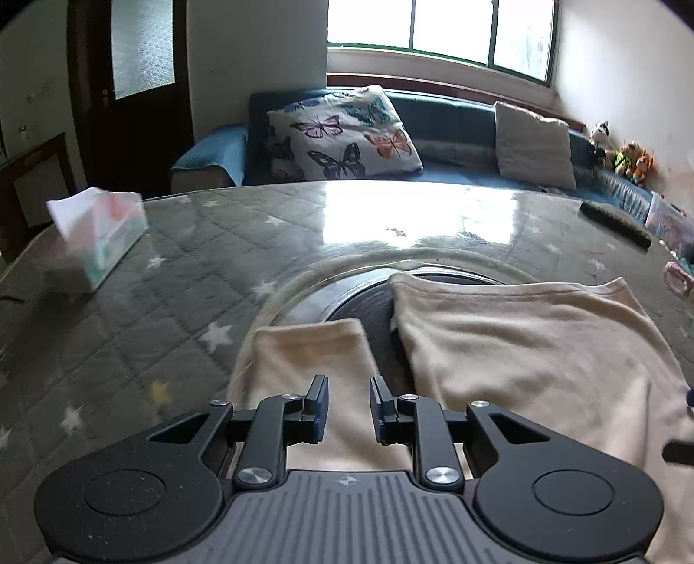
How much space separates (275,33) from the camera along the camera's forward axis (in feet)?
3.998

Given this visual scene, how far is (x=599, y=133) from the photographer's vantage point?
5.058 feet

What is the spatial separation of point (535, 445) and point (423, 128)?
1814 millimetres

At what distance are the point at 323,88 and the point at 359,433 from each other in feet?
6.010

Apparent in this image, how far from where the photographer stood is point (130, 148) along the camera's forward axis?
1.606 m

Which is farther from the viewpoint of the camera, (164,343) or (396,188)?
(396,188)

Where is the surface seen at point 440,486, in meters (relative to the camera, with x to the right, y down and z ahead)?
(0.019, 0.038, 0.058)

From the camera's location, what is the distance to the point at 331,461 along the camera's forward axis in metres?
0.160

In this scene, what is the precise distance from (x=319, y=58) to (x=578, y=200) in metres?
1.548

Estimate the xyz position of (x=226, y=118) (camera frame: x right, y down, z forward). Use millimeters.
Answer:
(-675, -1041, 1482)

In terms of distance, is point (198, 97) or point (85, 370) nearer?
point (85, 370)

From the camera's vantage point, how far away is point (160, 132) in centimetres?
158.6

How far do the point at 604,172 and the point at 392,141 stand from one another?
158.0 cm

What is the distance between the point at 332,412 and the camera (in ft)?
0.598

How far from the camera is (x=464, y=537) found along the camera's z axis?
0.044 metres

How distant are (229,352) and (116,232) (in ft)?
0.663

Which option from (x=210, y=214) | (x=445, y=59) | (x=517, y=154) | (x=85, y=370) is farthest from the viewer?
(x=445, y=59)

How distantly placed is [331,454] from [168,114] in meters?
2.172

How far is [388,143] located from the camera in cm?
131.0

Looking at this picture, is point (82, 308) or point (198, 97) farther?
point (198, 97)

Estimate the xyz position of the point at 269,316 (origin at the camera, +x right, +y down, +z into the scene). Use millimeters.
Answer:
(-58, 8, 236)

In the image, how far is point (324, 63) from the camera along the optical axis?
4.563 feet

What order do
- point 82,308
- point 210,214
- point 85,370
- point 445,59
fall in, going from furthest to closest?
1. point 445,59
2. point 210,214
3. point 82,308
4. point 85,370
